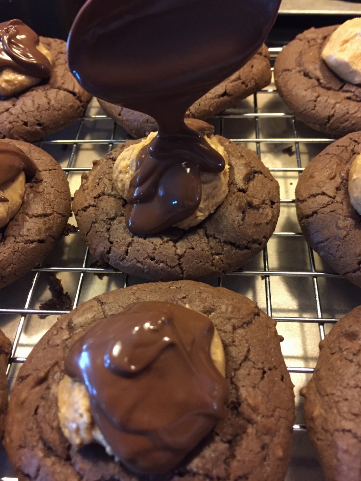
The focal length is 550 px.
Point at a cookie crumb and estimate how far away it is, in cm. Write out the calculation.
Location: (56, 297)
Endpoints: (55, 310), (56, 275)
Span in the image = sqrt((56 - 55)^2 + (310 - 275)^2) = 35 px
True span ≈ 1.3 cm
Depth = focal length * true span / span in the image = 550 * 1.3 / 35 = 20.4 cm
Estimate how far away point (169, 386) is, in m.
0.152
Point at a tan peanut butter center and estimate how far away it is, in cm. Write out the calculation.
Location: (207, 178)
Endpoints: (115, 162), (227, 184)
Span in the image = sqrt((227 - 115)^2 + (184 - 162)^2) = 114 px
True span ≈ 4.0 cm
Depth = focal length * true span / span in the image = 550 * 4.0 / 114 = 19.3 cm
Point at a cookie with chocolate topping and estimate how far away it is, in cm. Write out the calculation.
Location: (181, 244)
Endpoints: (81, 231), (278, 215)
Span in the image = sqrt((278 - 81)^2 + (231 - 215)^2) = 198 px
True span ≈ 7.0 cm
Depth = focal length * true span / span in the image = 550 * 7.0 / 198 = 19.4 cm
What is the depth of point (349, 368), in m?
0.170
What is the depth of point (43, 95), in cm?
23.9
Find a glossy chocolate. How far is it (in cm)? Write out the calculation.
Location: (150, 382)
Endpoints: (134, 304), (168, 470)
Span in the image = sqrt((168 - 134)^2 + (470 - 304)^2) = 169 px
True span ≈ 4.7 cm
Depth = focal length * true span / span in the image = 550 * 4.7 / 169 = 15.3 cm
